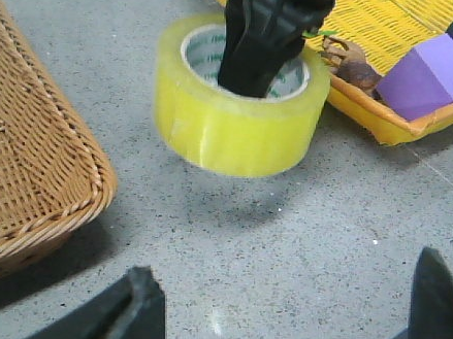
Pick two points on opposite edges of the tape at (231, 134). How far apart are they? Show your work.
True size ≈ 10.7 cm
Edges: (157, 71), (313, 129)
Size in pixels = √((313 - 157)² + (129 - 71)²) = 166 px
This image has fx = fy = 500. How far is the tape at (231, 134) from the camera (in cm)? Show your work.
Distance from the camera = focal length × true size / size in pixels = 500 × 10.7 / 166 = 32.2 cm
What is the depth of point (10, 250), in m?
0.28
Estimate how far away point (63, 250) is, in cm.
35.5
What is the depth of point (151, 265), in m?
0.36
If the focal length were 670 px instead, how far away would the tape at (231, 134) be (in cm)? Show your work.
Distance from the camera = focal length × true size / size in pixels = 670 × 10.7 / 166 = 43.2 cm
